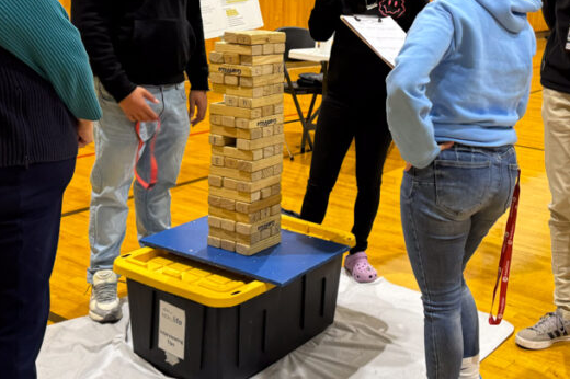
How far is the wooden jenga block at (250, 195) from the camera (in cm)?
247.7
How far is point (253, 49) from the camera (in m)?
2.42
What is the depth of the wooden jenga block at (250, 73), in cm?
244.2
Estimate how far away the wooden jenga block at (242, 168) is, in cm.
250.2
